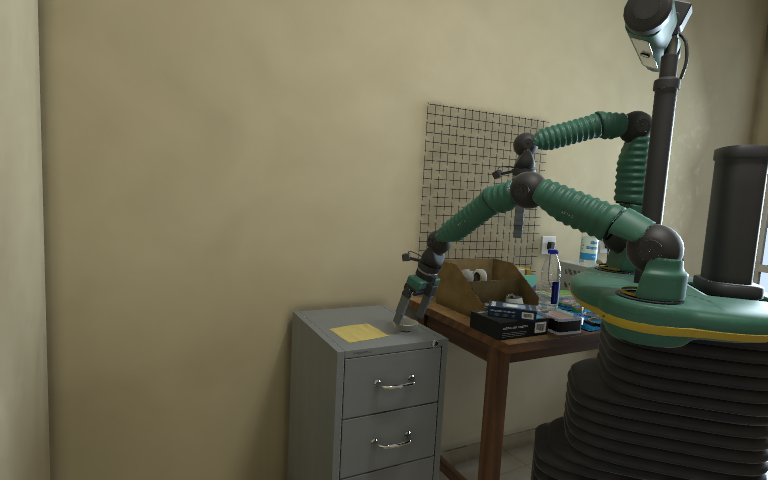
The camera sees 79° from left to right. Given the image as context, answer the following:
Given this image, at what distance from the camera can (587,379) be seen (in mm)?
1218

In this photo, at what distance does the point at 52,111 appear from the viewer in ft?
4.136

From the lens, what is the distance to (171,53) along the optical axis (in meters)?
1.372

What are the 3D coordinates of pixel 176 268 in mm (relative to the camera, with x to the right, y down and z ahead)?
(-640, 88, 1449)

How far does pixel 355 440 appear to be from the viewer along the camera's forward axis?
131.1 centimetres

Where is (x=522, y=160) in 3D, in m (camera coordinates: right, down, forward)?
(0.403, -0.231, 1.367)

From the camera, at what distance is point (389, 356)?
1.328 meters

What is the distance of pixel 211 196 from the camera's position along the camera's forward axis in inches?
57.87

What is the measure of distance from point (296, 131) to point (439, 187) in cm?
60.5

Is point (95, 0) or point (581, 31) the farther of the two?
point (581, 31)

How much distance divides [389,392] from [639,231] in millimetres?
777

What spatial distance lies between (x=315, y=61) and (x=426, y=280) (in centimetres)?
81.8

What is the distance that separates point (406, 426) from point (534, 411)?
112.0 centimetres

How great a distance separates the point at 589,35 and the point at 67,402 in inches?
95.69

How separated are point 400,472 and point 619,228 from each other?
93.2 cm

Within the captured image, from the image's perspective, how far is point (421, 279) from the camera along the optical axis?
1388 millimetres

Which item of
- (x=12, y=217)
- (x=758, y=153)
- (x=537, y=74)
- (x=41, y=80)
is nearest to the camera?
(x=12, y=217)

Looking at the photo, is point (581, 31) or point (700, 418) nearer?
point (700, 418)

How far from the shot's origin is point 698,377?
3.405 ft

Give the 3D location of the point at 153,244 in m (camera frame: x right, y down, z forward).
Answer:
(-0.693, 0.014, 1.412)

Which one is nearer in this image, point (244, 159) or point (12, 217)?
point (12, 217)

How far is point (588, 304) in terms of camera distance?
43.80 inches

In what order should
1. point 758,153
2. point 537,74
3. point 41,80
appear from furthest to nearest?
point 537,74, point 41,80, point 758,153
